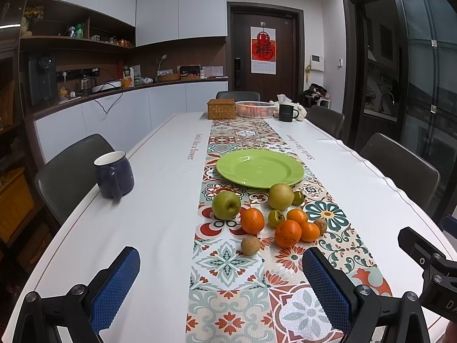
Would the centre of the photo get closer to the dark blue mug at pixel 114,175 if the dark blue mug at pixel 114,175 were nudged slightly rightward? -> yes
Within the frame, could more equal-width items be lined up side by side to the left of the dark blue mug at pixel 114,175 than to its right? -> no
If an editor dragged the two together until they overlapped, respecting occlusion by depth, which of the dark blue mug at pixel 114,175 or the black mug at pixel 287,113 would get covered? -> the black mug
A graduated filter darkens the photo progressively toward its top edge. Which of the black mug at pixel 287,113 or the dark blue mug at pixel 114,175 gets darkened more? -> the black mug
